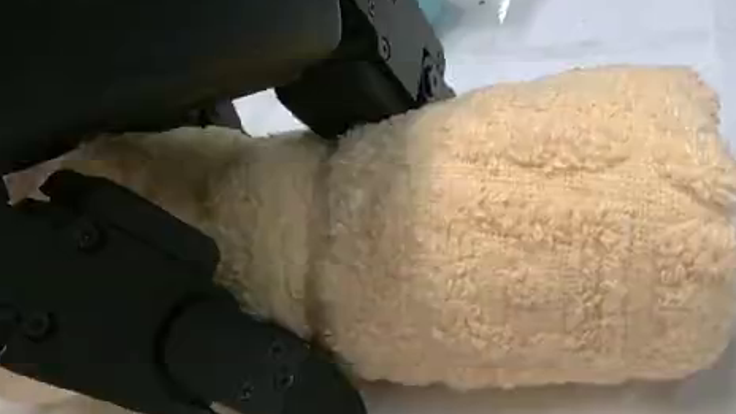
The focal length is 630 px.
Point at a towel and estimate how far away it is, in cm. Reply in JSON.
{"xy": [533, 227], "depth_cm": 10.9}
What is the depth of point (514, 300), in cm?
11.3
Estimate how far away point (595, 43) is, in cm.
22.6
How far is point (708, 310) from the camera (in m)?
0.105
